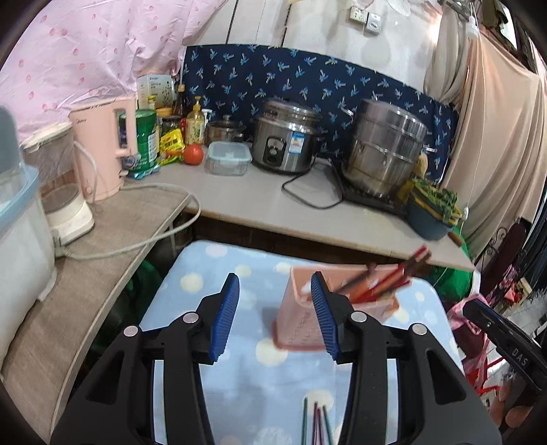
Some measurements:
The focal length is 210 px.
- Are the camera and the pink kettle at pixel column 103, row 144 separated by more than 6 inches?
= yes
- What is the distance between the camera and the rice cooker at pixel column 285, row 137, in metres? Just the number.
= 0.668
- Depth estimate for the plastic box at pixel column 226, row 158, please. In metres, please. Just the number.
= 0.632
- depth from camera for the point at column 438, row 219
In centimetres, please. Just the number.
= 54.2
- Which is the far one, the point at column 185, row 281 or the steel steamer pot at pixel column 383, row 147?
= steel steamer pot at pixel column 383, row 147
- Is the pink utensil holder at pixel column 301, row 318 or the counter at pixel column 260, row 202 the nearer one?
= pink utensil holder
